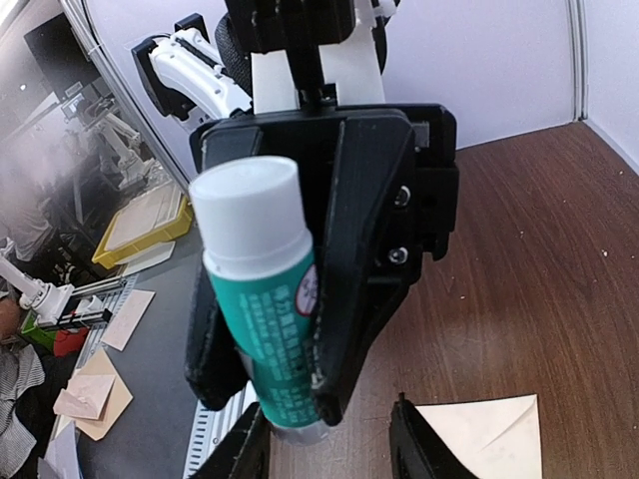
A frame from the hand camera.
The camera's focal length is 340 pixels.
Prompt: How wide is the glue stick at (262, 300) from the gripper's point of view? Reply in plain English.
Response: The true width of the glue stick at (262, 300) is 0.7 in.

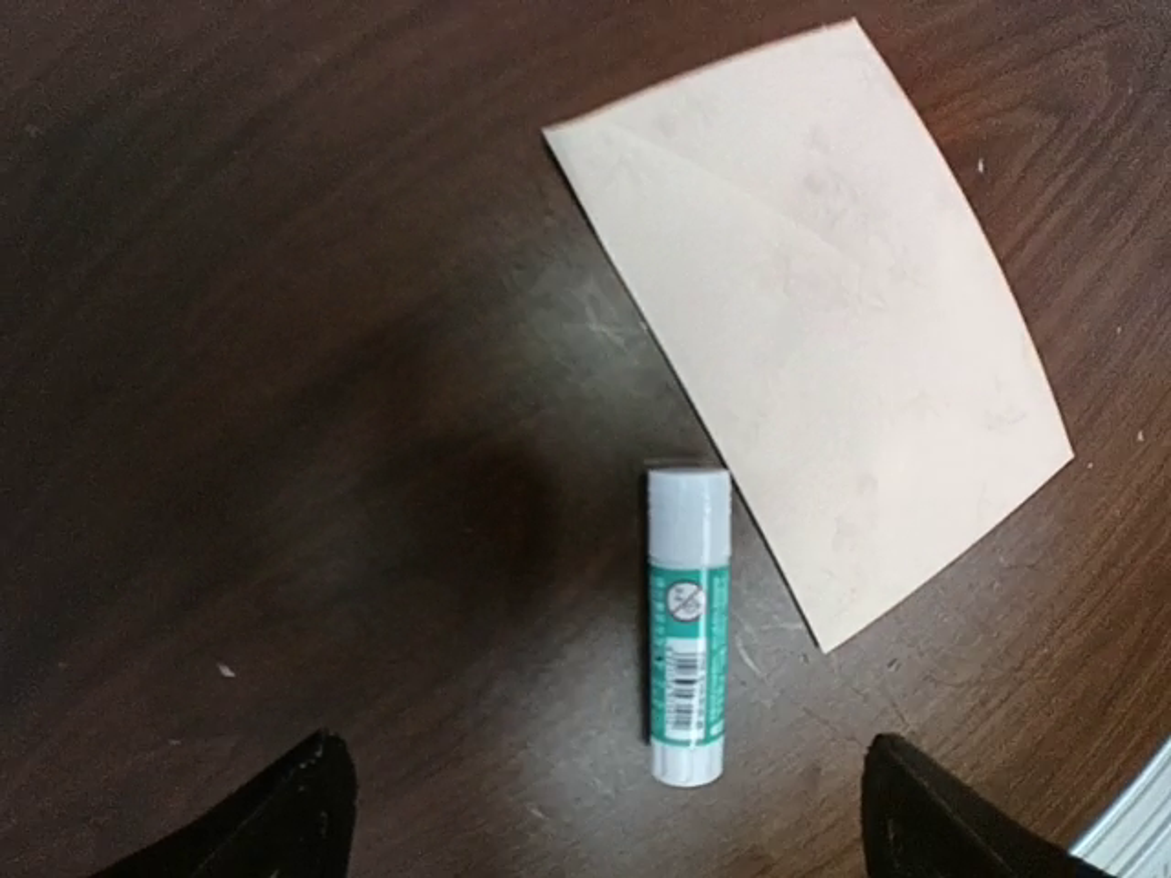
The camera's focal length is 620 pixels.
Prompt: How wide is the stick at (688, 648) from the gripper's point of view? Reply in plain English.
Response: The true width of the stick at (688, 648) is 0.7 in.

